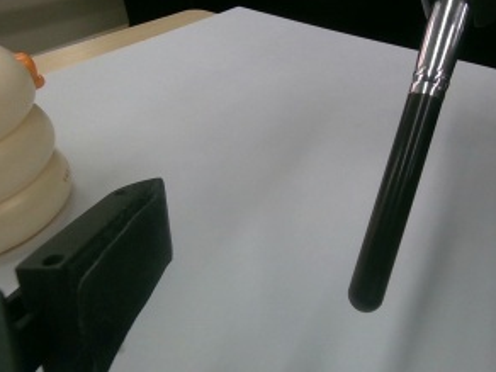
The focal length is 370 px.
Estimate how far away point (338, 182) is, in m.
0.28
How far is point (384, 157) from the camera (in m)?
0.31
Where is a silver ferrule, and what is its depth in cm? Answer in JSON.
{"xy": [434, 65], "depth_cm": 11.8}
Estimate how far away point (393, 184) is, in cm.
12.0
